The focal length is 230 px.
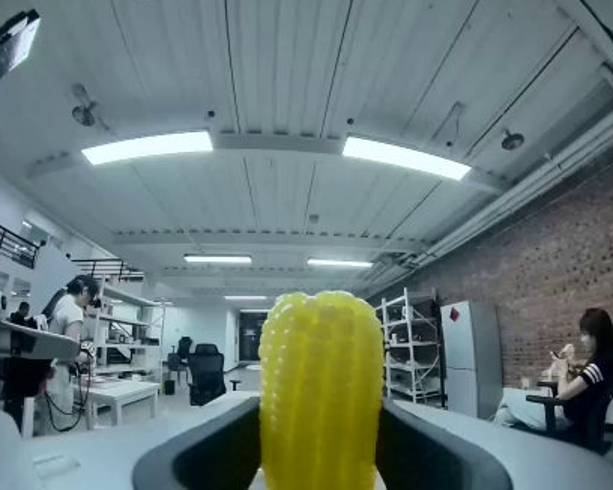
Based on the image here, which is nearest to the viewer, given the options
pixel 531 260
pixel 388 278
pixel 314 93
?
pixel 314 93

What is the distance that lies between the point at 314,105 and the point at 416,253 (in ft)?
10.322

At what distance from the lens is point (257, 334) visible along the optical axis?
5414mm

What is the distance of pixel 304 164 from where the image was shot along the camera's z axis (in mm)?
2339

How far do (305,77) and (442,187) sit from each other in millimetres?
2006

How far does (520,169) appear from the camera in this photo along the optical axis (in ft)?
6.535

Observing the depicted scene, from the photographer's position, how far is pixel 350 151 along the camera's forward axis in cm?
169.3

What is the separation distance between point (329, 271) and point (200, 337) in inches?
139.10

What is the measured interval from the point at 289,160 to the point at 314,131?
0.432 metres

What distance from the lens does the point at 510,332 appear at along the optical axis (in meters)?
2.002

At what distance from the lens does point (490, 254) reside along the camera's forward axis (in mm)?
2541

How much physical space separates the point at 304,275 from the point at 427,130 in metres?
3.864

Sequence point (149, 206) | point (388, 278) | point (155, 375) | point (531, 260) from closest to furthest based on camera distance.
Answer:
point (531, 260) < point (149, 206) < point (155, 375) < point (388, 278)

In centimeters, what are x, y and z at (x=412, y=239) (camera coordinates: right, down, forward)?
(190.5, -13.6, 385.2)

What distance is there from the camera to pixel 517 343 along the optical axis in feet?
6.109

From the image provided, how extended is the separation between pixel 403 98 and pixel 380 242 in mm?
2550

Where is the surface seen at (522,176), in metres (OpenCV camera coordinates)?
(2.595, -0.965, 2.092)

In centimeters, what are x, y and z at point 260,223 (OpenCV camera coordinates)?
(-68.2, -33.2, 339.1)

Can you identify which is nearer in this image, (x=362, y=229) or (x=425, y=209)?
(x=425, y=209)

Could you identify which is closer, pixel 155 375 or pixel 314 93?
pixel 314 93

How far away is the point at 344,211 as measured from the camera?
10.250 ft

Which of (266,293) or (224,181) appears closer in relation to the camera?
(224,181)

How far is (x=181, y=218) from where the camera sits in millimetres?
3163
